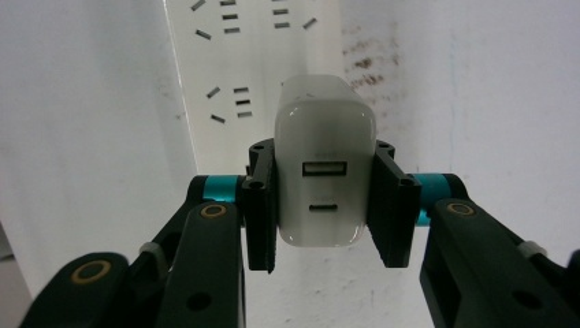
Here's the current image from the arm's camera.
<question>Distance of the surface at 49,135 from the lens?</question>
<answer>0.177 metres.</answer>
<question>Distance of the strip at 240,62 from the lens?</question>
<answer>0.152 metres.</answer>
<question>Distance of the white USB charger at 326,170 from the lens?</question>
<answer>0.093 metres.</answer>
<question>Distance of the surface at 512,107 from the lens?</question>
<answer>0.206 metres.</answer>
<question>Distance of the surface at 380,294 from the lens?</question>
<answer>0.234 metres.</answer>
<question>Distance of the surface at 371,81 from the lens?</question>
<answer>0.191 metres.</answer>
